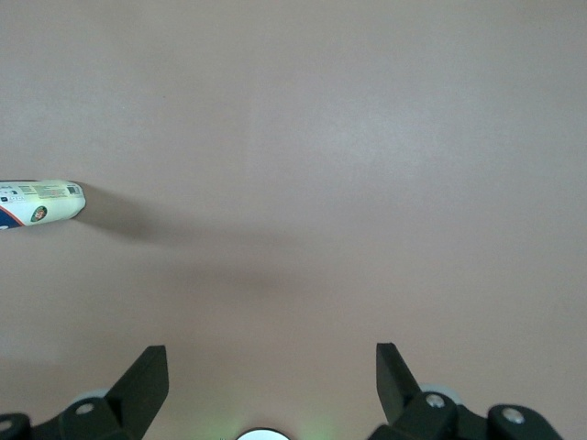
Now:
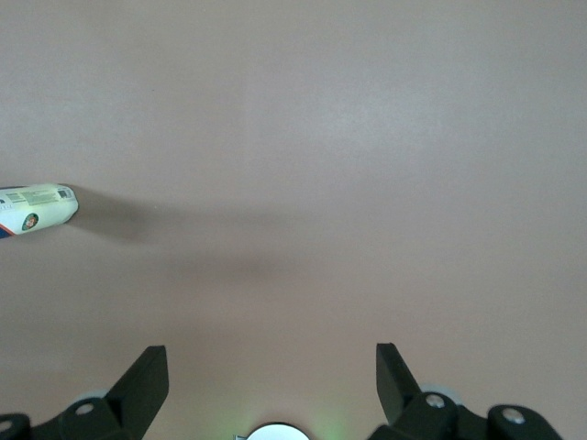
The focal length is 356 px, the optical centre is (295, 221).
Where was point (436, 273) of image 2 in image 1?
[427, 286]
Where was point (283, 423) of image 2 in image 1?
[271, 429]
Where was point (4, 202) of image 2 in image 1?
[16, 193]
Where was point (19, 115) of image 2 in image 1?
[37, 115]
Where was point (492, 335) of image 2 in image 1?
[482, 351]
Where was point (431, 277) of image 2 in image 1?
[423, 289]
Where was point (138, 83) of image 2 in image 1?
[151, 90]
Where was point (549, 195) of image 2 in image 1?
[540, 215]
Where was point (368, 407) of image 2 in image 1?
[356, 417]
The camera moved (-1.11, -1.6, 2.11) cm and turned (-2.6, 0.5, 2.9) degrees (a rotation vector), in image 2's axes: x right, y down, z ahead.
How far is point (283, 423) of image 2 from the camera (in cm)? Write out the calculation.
Match in image 1: (271, 429)
Lens distortion: small
Corrected for the turn = (271, 429) rotated by (2.6, -0.5, -2.9) degrees = (278, 409)
Disparity in y = 409 - 423 = -14 px
Pixels from centre = 409 - 221 = 188 px
Depth = (focal length * move down - pixels from centre * move ahead) / disparity = (356 * (-1.6) - 188 * 2.11) / (-14) = (-569.6 - 396.68) / (-14) = -966.28 / (-14) = 69.0 cm
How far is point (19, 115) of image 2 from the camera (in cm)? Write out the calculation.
Match in image 1: (37, 115)
Lens distortion: small
Corrected for the turn = (37, 115) rotated by (2.6, -0.5, -2.9) degrees = (23, 110)
Disparity in y = 110 - 115 = -5 px, too small to triangulate
Estimated depth ≈ 60.9 cm
